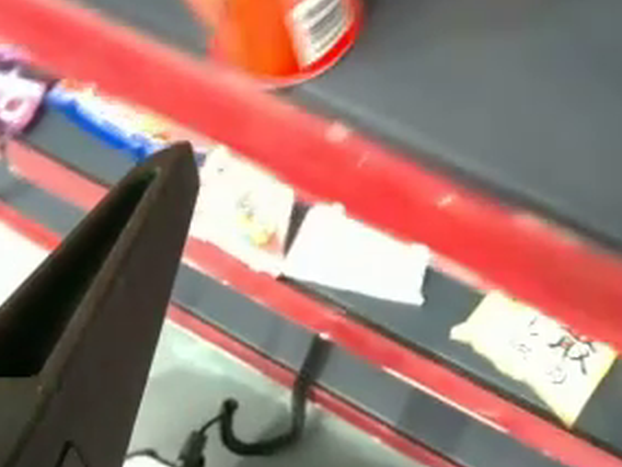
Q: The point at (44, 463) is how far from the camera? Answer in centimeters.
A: Somewhere near 7.8 cm.
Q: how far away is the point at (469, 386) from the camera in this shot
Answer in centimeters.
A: Somewhere near 66.0 cm.
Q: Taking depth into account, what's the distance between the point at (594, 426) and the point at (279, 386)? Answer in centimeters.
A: 62.0 cm
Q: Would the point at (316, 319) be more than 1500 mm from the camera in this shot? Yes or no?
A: no
